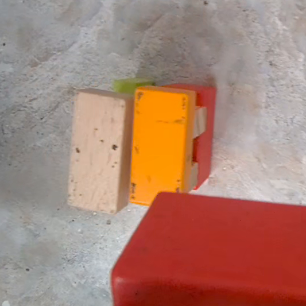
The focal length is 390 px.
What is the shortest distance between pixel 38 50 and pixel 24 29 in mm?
18

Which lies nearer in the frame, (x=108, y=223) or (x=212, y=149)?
(x=212, y=149)

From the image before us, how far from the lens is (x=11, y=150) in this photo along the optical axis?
0.341 meters

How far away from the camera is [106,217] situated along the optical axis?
0.319 meters

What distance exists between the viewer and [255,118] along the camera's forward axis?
0.255 meters

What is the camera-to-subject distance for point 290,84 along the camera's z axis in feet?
0.789

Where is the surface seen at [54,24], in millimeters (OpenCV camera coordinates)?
(-67, -88, 303)

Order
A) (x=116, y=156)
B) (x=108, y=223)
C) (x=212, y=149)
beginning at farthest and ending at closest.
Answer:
(x=108, y=223) > (x=212, y=149) > (x=116, y=156)

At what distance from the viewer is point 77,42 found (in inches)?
11.77

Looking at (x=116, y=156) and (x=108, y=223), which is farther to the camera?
(x=108, y=223)

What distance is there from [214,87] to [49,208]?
158mm

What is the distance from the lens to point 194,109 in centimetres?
20.5

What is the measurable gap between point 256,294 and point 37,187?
0.283 m

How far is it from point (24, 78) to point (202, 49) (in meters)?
0.139

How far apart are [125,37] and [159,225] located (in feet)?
0.691

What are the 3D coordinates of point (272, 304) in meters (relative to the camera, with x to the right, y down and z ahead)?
(0.023, 0.027, 0.073)

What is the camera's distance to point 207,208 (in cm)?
9.8

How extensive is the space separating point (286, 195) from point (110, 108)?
130 mm

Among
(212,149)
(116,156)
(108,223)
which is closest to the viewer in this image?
(116,156)

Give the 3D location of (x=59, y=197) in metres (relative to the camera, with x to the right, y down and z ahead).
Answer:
(-0.065, 0.030, 0.332)

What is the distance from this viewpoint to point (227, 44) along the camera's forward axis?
9.95 inches

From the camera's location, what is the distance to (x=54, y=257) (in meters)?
0.345
